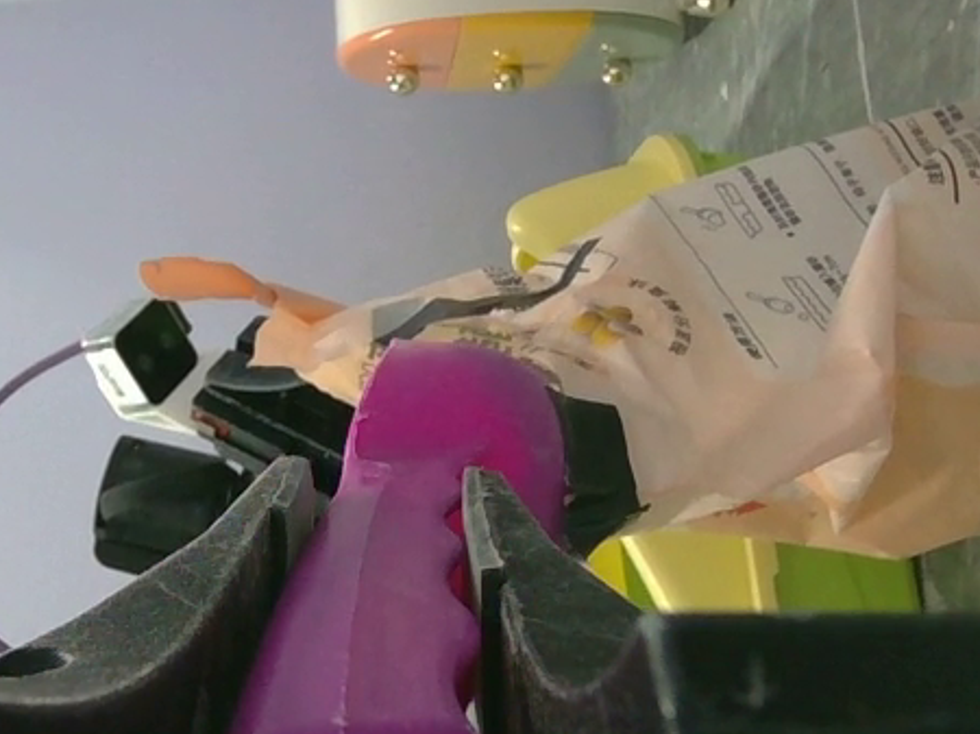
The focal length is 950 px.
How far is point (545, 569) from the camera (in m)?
0.098
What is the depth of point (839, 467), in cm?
24.1
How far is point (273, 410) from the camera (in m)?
0.433
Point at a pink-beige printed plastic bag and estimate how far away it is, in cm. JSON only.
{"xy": [920, 334], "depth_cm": 23.1}
